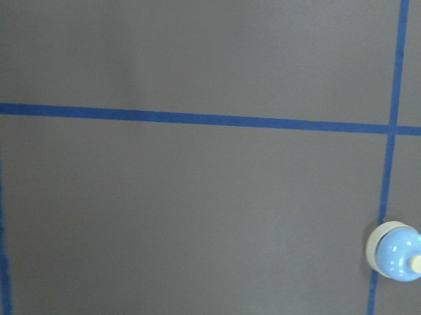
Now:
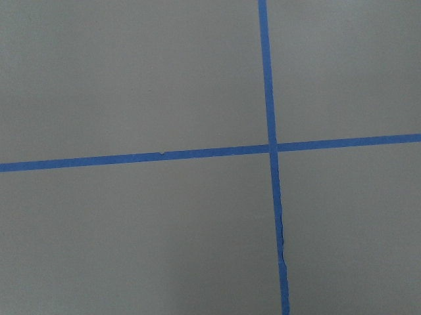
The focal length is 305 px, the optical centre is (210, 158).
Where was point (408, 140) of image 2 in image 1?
[170, 120]
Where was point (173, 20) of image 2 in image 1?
out of view
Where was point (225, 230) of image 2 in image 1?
out of view
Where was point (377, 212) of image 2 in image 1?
[118, 205]
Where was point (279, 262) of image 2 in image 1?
out of view
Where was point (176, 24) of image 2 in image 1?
out of view
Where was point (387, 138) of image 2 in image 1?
[142, 113]
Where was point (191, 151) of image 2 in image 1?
out of view
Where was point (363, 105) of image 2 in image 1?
[113, 64]
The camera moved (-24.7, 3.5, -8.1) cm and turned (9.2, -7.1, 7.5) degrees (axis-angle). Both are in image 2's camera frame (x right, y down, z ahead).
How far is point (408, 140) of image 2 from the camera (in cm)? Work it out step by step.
Same point in image 1: (170, 120)
Lens distortion: small
Corrected for the turn = (170, 120) rotated by (-9.2, 7.1, -7.5) degrees = (207, 172)
Disparity in x = 207 - 408 = -201 px
Pixels from centre = 207 - 210 = -3 px
Depth = (focal length * move right - pixels from centre * move ahead) / disparity = (305 * (-24.7) - (-3) * (-8.1)) / (-201) = (-7533.5 - 24.3) / (-201) = -7557.8 / (-201) = 37.6 cm
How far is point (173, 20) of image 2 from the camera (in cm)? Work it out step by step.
Same point in image 1: out of view, so can't triangulate
Depth ~ 36.8 cm
